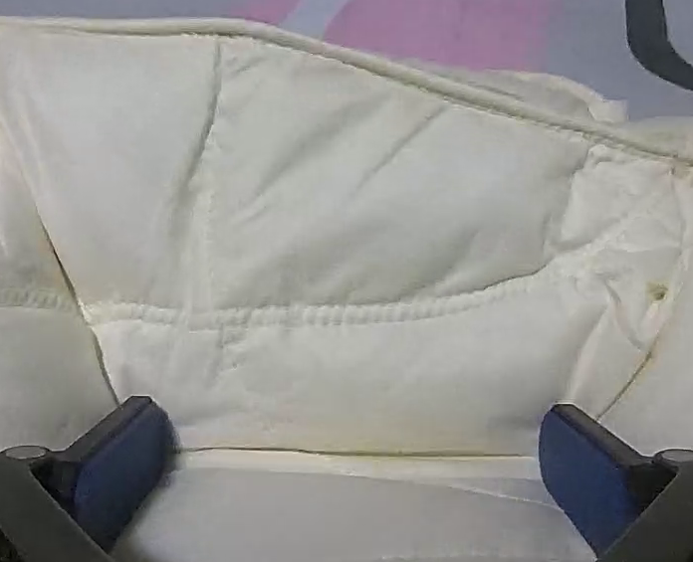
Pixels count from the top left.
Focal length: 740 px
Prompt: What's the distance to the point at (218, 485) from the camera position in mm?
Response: 133 mm

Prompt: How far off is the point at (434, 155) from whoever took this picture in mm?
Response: 139 mm

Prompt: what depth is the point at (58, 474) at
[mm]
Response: 97 mm

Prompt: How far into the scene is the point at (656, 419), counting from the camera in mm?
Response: 131 mm

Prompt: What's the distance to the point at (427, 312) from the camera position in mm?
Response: 138 mm

